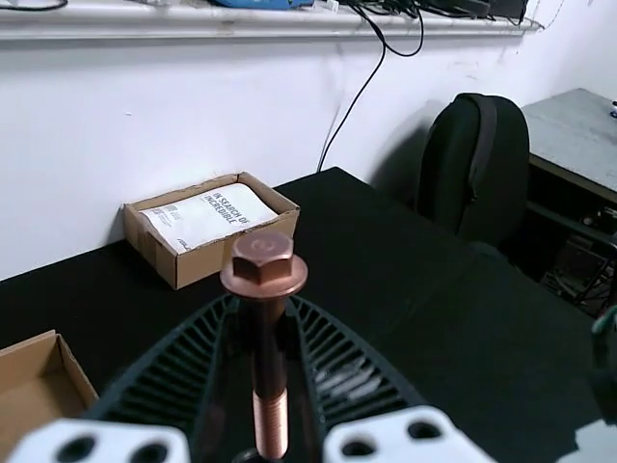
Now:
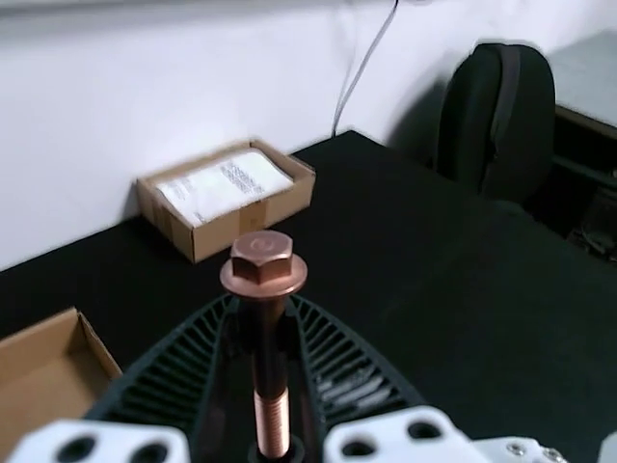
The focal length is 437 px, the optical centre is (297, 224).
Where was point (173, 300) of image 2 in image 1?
[152, 326]
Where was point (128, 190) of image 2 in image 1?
[114, 215]
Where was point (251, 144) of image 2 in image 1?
[238, 176]
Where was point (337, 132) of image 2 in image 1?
[322, 169]
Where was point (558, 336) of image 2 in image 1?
[529, 375]
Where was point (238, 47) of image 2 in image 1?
[231, 85]
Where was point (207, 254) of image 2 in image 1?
[189, 281]
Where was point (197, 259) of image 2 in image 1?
[179, 286]
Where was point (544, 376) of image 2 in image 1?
[515, 414]
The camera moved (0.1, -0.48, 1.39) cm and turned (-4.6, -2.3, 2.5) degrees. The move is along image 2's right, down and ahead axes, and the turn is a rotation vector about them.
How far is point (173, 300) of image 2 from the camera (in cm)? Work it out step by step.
Same point in image 1: (152, 326)
Lens distortion: small
Without the rotation = (152, 326) rotated by (4.6, 2.3, -2.5) degrees = (177, 294)
Parallax in y = 294 - 300 = -6 px, too small to triangulate
Depth: about 45.8 cm
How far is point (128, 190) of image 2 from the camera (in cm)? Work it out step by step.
Same point in image 1: (114, 215)
Lens distortion: small
Without the rotation = (114, 215) rotated by (4.6, 2.3, -2.5) degrees = (133, 188)
Parallax in x = 133 - 128 = 5 px, too small to triangulate
Depth: about 55.7 cm
